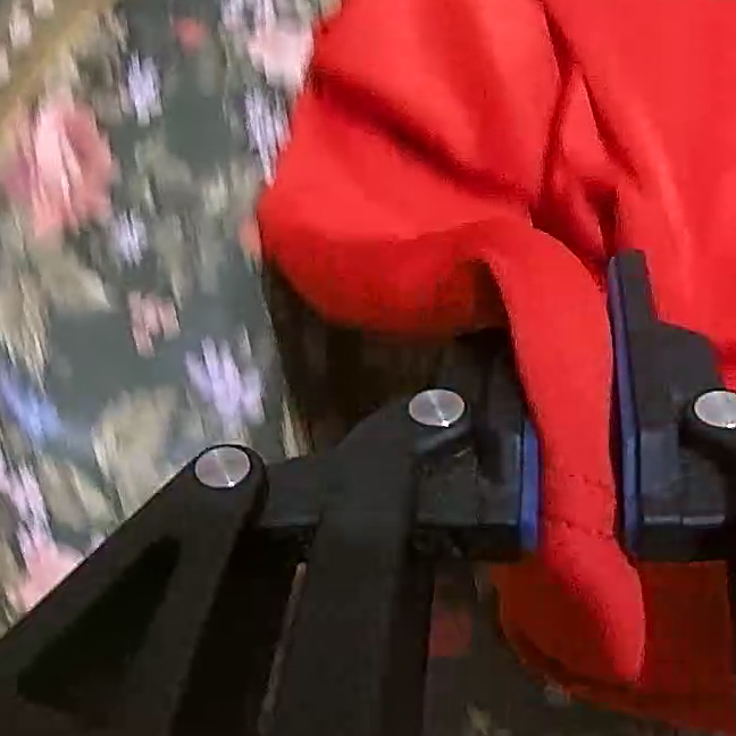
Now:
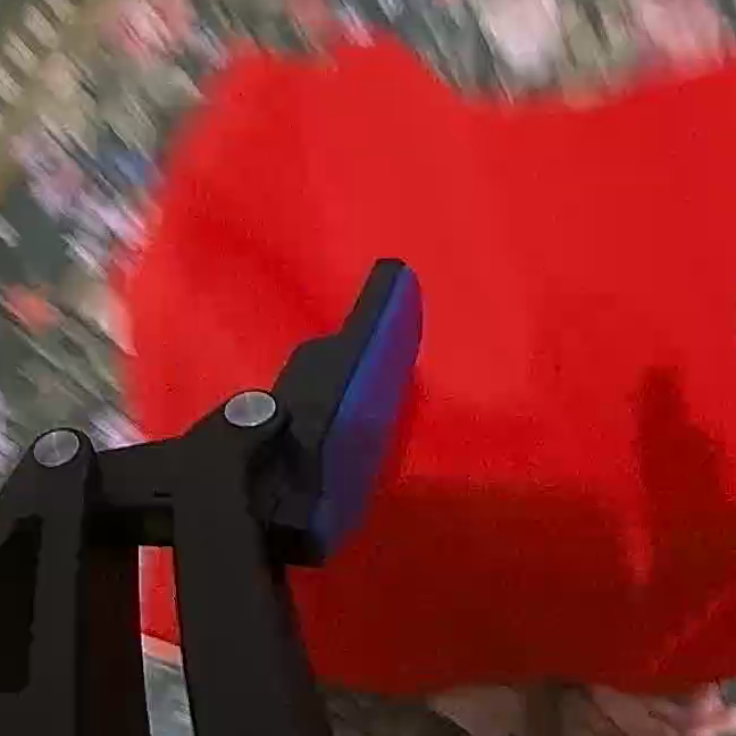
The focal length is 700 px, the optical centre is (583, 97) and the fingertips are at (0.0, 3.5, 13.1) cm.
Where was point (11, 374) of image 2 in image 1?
[171, 62]
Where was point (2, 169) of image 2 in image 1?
out of view
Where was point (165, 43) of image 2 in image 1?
out of view
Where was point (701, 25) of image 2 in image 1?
out of view
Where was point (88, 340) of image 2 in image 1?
[235, 59]
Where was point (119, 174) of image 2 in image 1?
out of view
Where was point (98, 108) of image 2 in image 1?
out of view
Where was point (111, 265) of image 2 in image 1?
[251, 27]
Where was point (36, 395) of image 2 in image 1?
[193, 81]
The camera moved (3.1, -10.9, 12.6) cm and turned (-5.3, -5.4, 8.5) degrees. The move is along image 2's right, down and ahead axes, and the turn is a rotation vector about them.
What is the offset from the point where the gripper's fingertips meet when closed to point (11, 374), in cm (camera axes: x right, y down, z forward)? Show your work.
Same point in image 1: (171, 62)
Lens distortion: too large to triangulate
Depth ≈ 16.1 cm
Right of the camera ≈ -19.1 cm
Down from the camera ≈ 9.3 cm
Offset = (right, down, depth) - fingertips = (-19.1, 9.3, 16.1) - (0.0, 3.5, 13.1) = (-19.1, 5.8, 3.0) cm
Would closing now pinch that exact spot? no
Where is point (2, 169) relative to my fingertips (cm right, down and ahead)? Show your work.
Same point in image 1: out of view, so can't triangulate
Depth ≈ 21.3 cm
Right of the camera ≈ -23.9 cm
Down from the camera ≈ 3.0 cm
Offset = (right, down, depth) - fingertips = (-23.9, 3.0, 21.3) - (0.0, 3.5, 13.1) = (-23.9, -0.5, 8.2) cm
Would closing now pinch that exact spot? no
